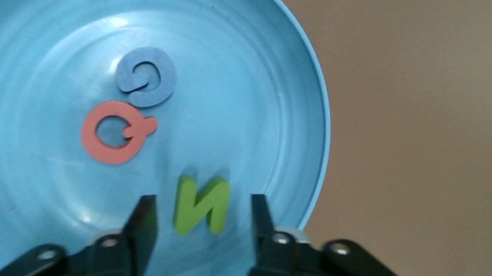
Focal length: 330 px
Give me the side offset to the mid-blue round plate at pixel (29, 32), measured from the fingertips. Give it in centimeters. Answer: Approximately 8.4 centimeters to the left.
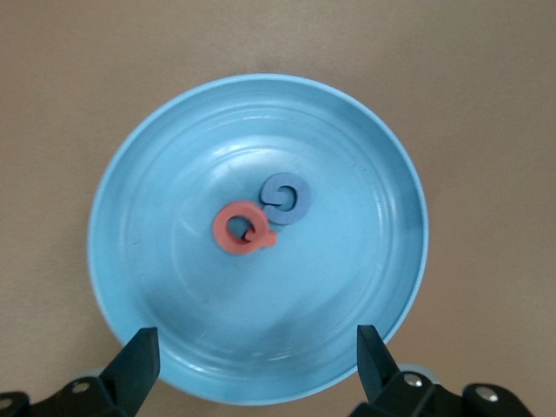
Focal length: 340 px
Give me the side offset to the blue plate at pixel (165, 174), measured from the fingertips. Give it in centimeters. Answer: Approximately 5.6 centimeters to the left.
